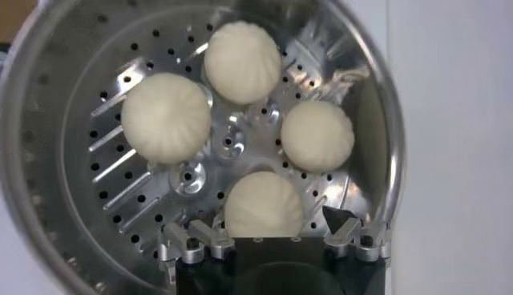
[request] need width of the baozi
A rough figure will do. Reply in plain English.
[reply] Something like 7cm.
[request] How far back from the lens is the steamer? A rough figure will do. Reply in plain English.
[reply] It's roughly 23cm from the lens.
